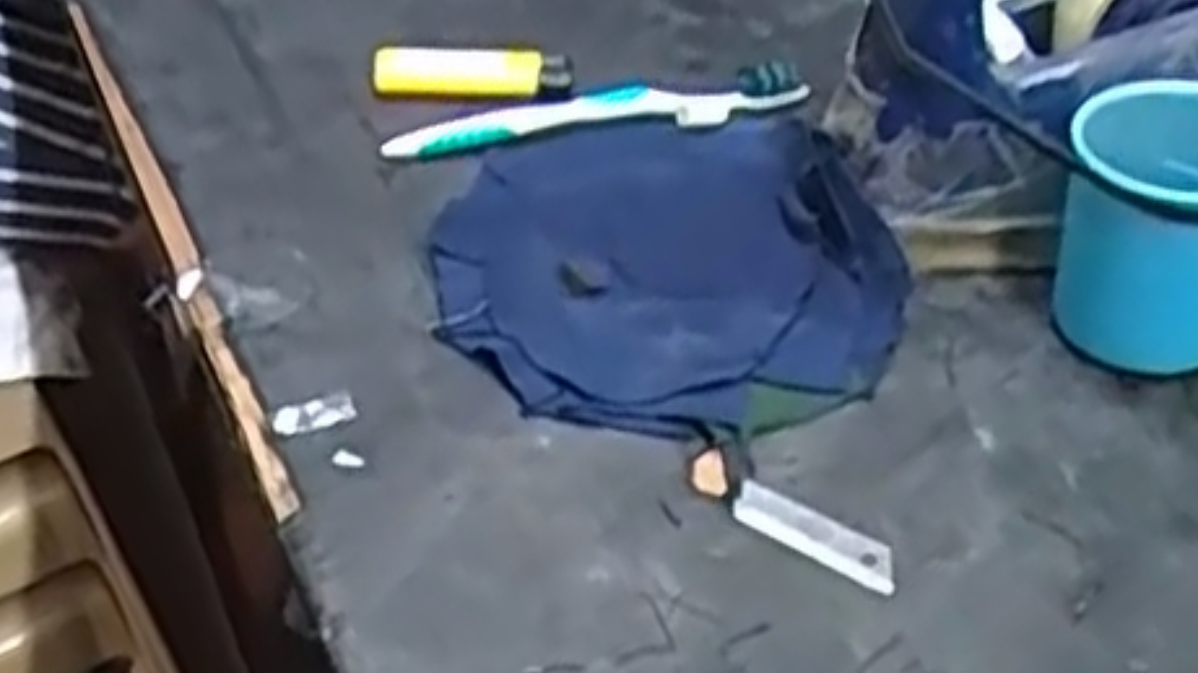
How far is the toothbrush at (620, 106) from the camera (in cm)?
66.8
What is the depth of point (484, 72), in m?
0.68
